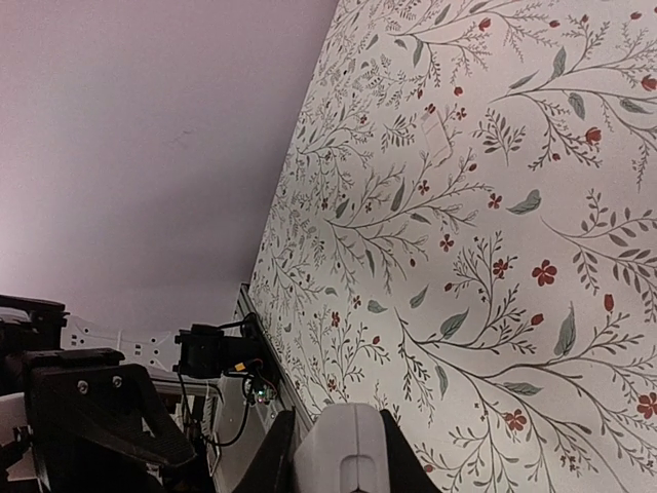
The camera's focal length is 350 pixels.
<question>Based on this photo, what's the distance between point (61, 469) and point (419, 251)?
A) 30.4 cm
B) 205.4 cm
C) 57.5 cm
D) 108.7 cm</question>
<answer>A)</answer>
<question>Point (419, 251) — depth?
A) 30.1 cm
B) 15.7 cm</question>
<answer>A)</answer>
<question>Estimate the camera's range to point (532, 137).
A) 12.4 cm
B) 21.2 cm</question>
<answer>B)</answer>
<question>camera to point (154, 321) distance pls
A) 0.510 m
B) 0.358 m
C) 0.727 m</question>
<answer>C)</answer>
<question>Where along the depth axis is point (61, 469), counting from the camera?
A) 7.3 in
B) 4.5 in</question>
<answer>B)</answer>
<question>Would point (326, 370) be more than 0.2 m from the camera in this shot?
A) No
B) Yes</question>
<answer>B)</answer>
